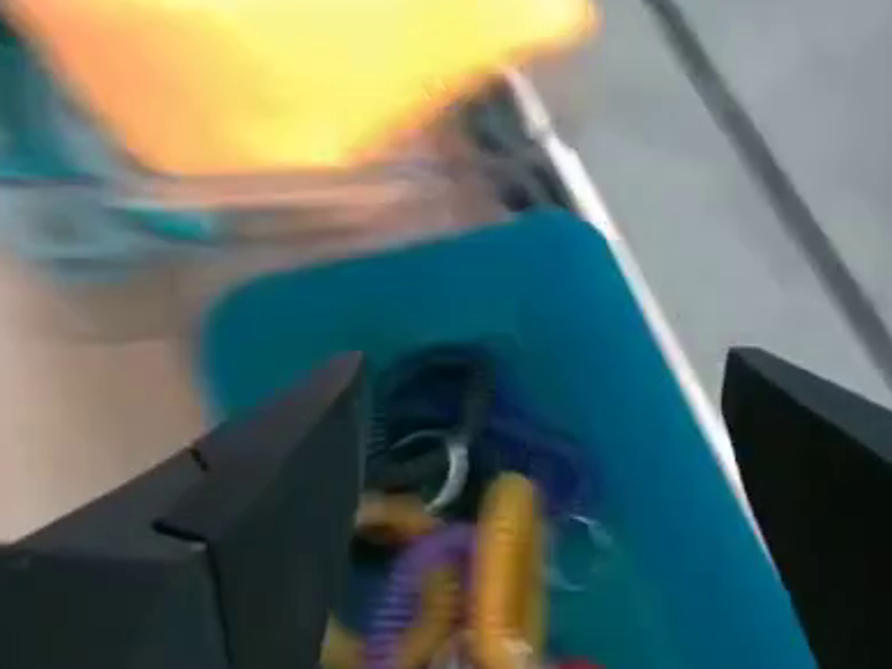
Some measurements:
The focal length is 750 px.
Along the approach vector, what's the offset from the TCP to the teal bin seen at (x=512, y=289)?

13.9 cm

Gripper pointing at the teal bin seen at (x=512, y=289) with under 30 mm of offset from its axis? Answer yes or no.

No

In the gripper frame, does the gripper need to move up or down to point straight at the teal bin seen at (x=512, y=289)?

Down

